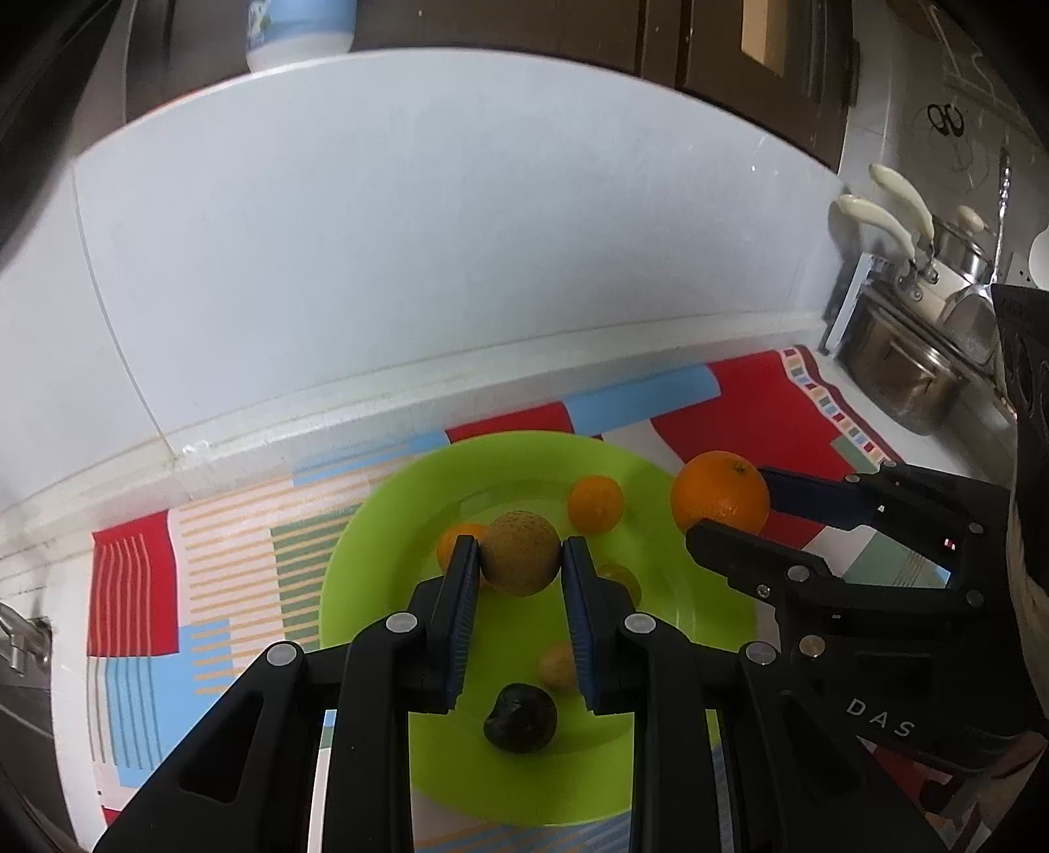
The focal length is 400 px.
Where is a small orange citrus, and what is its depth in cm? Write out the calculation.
Pixel: (595, 503)
Edges: (595, 475), (595, 535)
Span in pixels = 535 - 475 = 60 px
True span ≈ 3.2 cm
Depth = focal length * true span / span in pixels = 400 * 3.2 / 60 = 21.3 cm
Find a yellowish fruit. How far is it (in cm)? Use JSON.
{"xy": [558, 663], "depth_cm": 14.9}
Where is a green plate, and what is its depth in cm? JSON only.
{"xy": [368, 558], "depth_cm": 18.8}
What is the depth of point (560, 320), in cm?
26.5
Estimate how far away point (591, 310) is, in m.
0.269
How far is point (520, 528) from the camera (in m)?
0.113
